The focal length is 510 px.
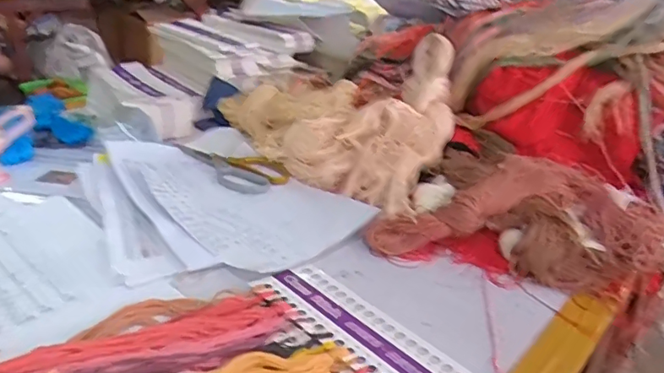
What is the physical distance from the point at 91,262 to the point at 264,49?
601mm

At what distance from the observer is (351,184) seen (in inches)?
28.16

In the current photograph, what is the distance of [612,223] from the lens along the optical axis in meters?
0.591

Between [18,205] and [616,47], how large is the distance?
814 millimetres

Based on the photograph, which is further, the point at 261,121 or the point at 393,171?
the point at 261,121

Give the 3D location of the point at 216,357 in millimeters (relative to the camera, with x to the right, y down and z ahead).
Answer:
(-98, 145, 435)

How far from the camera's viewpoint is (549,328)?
51.8 cm

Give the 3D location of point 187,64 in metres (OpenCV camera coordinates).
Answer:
(-0.282, -0.239, 1.009)

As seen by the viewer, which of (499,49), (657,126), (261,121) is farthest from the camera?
(261,121)

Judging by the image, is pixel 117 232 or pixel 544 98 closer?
pixel 117 232

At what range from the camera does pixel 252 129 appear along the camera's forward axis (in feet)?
2.877

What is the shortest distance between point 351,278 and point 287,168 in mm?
258

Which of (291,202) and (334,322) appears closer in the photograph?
(334,322)

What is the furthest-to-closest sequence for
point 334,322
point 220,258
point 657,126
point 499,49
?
point 499,49 > point 657,126 > point 220,258 > point 334,322

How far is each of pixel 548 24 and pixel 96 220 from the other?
667 mm

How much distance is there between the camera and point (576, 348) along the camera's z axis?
1.678ft

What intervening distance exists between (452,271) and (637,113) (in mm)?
329

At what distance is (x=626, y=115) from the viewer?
0.666 meters

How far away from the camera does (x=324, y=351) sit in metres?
0.450

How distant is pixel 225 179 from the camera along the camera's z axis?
29.55 inches

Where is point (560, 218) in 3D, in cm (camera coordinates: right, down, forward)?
(26.6, 3.7, 59.8)

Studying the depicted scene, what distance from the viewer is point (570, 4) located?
84.4 centimetres

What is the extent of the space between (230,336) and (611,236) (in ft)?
1.424
